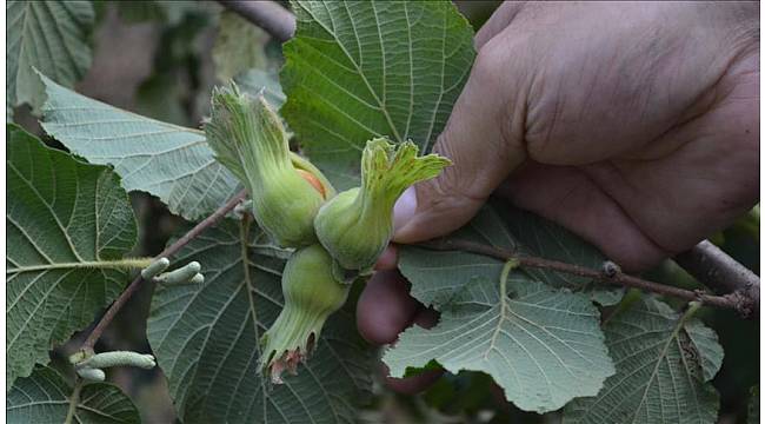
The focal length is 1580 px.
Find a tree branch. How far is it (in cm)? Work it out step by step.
Position in the image: (600, 275)
Edges: (419, 244), (758, 303)
Apparent span = sqrt((758 - 419)^2 + (303 - 244)^2) = 344 px
True span: about 9.7 cm
Depth = focal length * true span / apparent span = 1580 * 9.7 / 344 = 44.6 cm
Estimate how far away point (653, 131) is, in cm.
47.5
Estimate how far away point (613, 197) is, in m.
0.513
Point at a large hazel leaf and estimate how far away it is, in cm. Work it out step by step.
Position in the image: (58, 247)
Edges: (44, 363), (67, 156)
Apparent span = sqrt((67 - 44)^2 + (363 - 156)^2) = 208 px
True span: about 5.6 cm
Depth = focal length * true span / apparent span = 1580 * 5.6 / 208 = 42.5 cm
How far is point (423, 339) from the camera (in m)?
0.417
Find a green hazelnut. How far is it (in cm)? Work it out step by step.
Position in the image: (266, 166)
Edges: (218, 88), (313, 242)
Apparent span = sqrt((313 - 218)^2 + (242 - 88)^2) = 181 px
True span: about 4.6 cm
Depth = focal length * true span / apparent span = 1580 * 4.6 / 181 = 40.2 cm
